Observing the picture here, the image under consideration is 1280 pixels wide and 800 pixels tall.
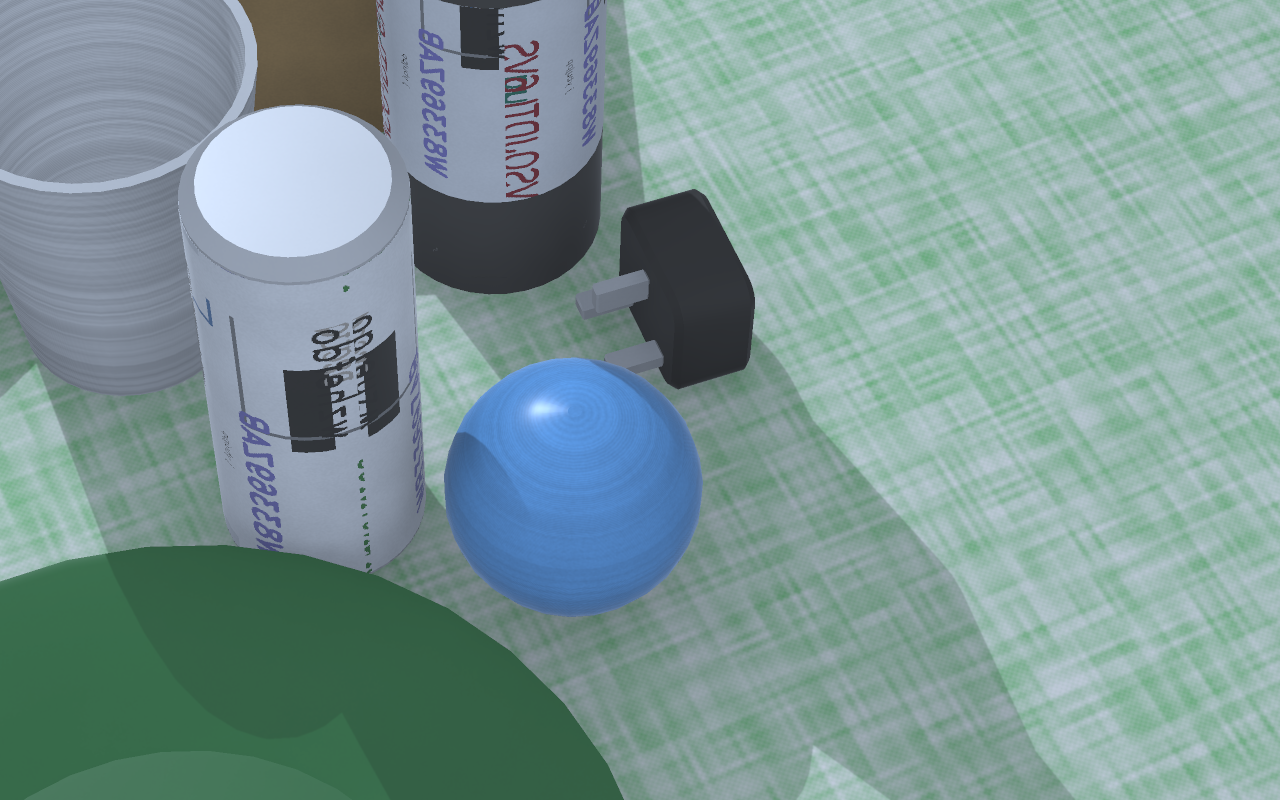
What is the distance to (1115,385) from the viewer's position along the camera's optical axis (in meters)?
0.828

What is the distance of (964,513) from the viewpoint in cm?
80.2

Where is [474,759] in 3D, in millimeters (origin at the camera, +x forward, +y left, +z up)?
(739, 40, -88)

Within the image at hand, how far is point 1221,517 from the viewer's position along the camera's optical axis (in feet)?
2.637

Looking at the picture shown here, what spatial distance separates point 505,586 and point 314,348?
89 millimetres

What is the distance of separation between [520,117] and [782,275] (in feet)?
0.340

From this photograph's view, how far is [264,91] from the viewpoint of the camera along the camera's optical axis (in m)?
0.855

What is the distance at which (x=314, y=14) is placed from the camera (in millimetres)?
831

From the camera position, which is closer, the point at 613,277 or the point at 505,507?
the point at 505,507

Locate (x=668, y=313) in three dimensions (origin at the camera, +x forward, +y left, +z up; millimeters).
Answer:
(798, -8, 23)

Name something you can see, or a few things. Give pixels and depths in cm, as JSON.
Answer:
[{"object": "ball", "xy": [573, 487], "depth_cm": 73.1}, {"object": "cup", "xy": [102, 125], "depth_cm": 81.8}]

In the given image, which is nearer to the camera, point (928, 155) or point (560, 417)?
point (560, 417)

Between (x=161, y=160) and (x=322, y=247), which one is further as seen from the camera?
(x=161, y=160)

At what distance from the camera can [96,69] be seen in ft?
2.637

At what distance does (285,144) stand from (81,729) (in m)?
0.160

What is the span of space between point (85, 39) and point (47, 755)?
190 mm

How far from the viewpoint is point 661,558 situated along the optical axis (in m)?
0.747

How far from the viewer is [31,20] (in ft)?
2.574
